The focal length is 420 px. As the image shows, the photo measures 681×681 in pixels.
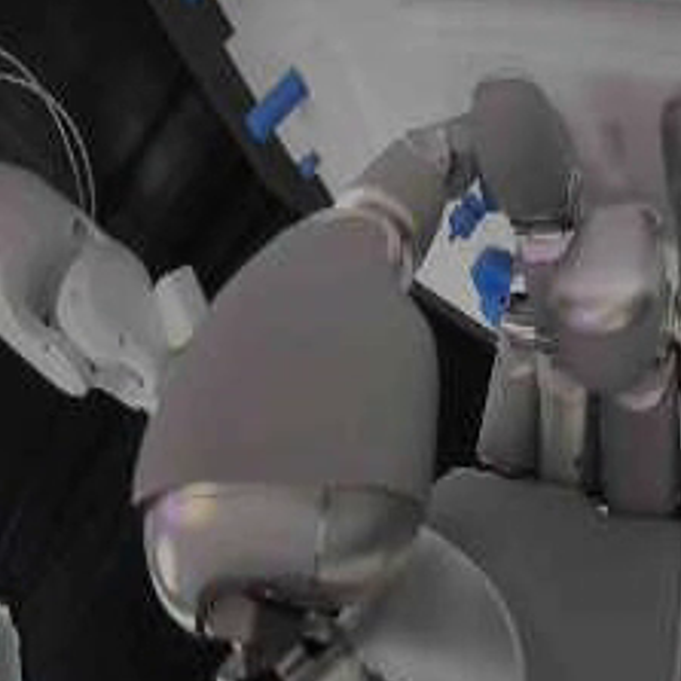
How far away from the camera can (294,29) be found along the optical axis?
0.671ft

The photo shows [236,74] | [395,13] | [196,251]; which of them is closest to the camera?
[395,13]

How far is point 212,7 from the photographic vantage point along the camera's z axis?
32.2 cm

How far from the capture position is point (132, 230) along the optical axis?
48.68 inches

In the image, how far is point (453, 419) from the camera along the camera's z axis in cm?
81.0

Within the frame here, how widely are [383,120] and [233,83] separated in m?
0.308

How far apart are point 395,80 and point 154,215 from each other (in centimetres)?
125.6

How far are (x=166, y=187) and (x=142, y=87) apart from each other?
0.262 m

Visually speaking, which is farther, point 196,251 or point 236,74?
point 196,251

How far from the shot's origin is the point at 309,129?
0.271 metres

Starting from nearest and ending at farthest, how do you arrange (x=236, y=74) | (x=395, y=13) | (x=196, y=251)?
(x=395, y=13), (x=236, y=74), (x=196, y=251)

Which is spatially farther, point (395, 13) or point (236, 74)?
point (236, 74)

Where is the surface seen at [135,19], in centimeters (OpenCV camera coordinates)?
(-58.2, -61.5, 91.9)

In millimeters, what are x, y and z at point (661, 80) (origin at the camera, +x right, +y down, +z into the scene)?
(74, -48, 69)

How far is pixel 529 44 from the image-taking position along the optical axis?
9.7cm

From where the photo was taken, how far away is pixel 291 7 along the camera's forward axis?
7.65 inches

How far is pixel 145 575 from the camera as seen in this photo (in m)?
1.119

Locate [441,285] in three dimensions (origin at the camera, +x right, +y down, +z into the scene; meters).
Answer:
(0.083, -0.036, 0.336)

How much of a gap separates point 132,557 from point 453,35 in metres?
1.397

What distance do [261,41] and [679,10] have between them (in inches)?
9.59

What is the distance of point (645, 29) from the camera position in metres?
0.068

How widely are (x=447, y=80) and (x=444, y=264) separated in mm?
161
